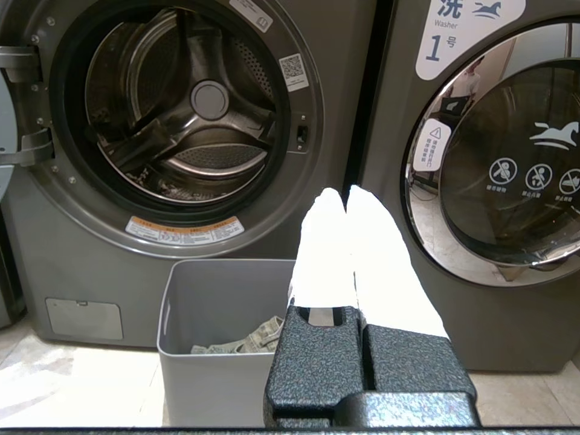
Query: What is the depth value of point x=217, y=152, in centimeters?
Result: about 127.1 cm
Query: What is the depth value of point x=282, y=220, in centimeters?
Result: about 82.2 cm
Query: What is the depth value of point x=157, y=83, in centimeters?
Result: about 119.2 cm
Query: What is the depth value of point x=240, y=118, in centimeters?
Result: about 124.5 cm
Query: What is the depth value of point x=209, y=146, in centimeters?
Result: about 126.6 cm
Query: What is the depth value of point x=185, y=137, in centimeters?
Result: about 126.4 cm
